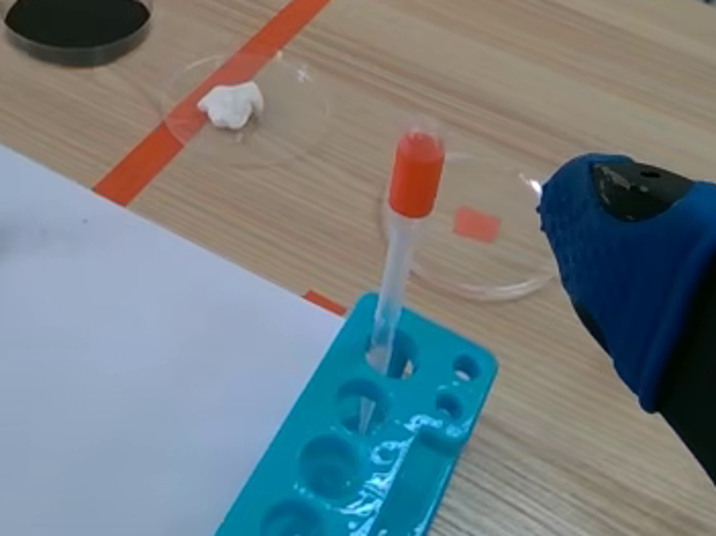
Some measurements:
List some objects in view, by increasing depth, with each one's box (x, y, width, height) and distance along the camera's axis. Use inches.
- plastic dropper: [367, 126, 78, 249], 8.0 in
- clear petri dish: [412, 151, 145, 151], 15.4 in
- clear petri dish: [159, 53, 174, 114], 17.2 in

